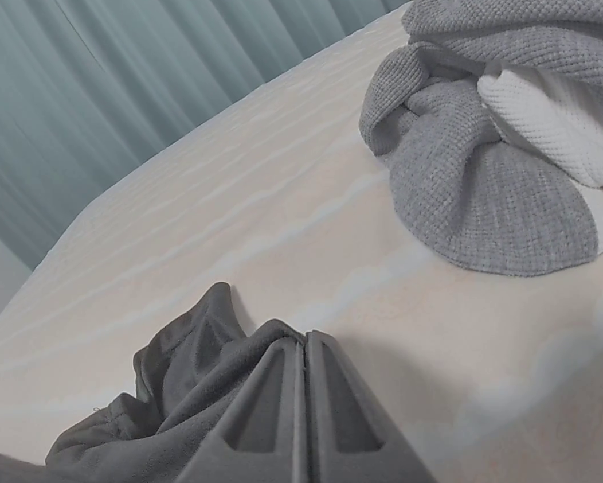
[request] camera to the point at [522, 276] distance pls
a: 10.4cm b: 16.1cm
[reply] a
[request] camera to the point at [161, 71] distance pls
a: 58.6cm b: 110.5cm c: 392.3cm d: 208.2cm
[reply] b
[request] camera to the point at [517, 246] distance pls
a: 10.6cm b: 18.5cm
[reply] a
[request] camera to the point at [231, 23] distance pls
a: 261.2cm b: 161.8cm c: 100.2cm
[reply] c
[request] camera to the point at [372, 374] distance pls
a: 16.9cm b: 11.4cm c: 37.6cm d: 25.2cm
[reply] b
[request] camera to the point at [224, 55] distance pls
a: 75.9cm b: 108.2cm
[reply] b
[request] From the camera, how far is the point at [372, 245]?
a: 22.5cm b: 31.7cm c: 16.0cm
[reply] c
